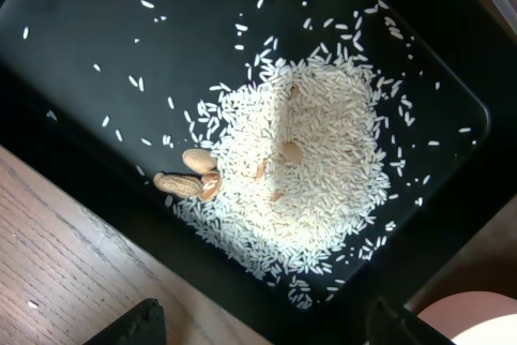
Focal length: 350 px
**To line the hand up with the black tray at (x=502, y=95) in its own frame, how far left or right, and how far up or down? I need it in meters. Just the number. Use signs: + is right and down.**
0.129, -0.038

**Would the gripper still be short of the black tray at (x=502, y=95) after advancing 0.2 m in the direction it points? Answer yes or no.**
No

